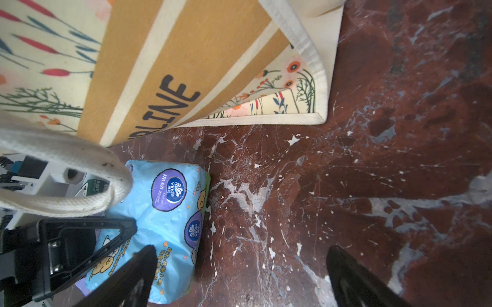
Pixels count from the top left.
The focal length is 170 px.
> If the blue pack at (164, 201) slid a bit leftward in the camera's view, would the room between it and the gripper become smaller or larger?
larger
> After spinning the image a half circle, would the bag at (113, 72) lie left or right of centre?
right
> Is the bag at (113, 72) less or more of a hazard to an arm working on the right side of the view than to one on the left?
less
